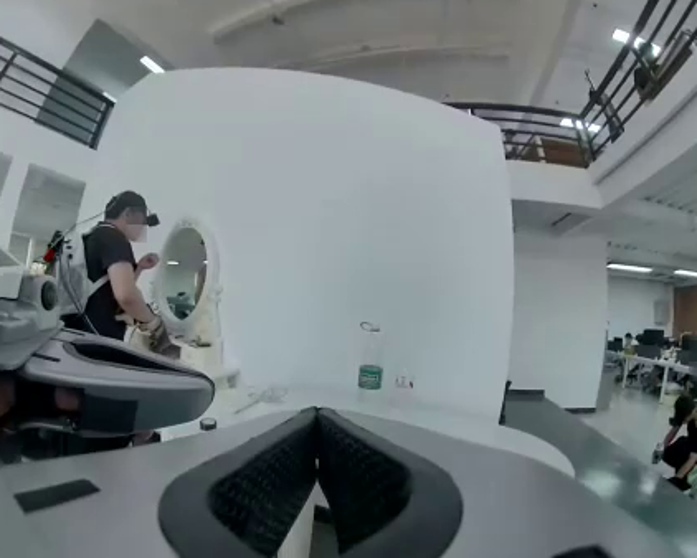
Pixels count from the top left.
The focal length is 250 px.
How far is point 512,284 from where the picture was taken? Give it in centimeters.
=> Roughly 98.0 centimeters
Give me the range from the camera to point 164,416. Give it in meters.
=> Roughly 0.093 meters
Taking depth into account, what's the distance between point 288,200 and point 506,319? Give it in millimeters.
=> Roughly 1100 millimeters
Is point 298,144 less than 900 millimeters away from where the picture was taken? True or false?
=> False
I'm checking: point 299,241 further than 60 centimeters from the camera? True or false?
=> True
